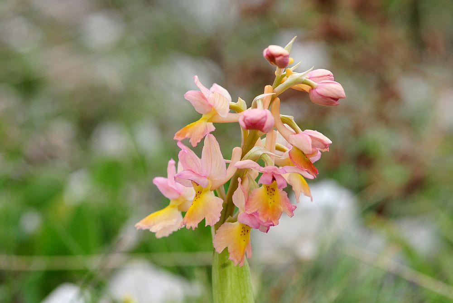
Prompt: What's the distance between the orchid inflorescence seen at <244, 164> and the yellow petal seen at <162, 221> (millimeters)?
Response: Around 31 millimeters

Prompt: How far is the flower petal seen at <269, 203> to the pink orchid flower seen at <205, 180> (millimeters)?
Response: Around 17 millimeters

Prompt: How far away from the viewer does the pink orchid flower seen at <205, 180> sit (millimeters)?
Response: Around 166 millimeters

Prompt: please estimate depth for the orchid inflorescence
In millimeters, please.
Response: Around 158 millimeters

Prompt: i need the depth for the flower petal seen at <269, 203>
In millimeters, please.
Response: Around 159 millimeters

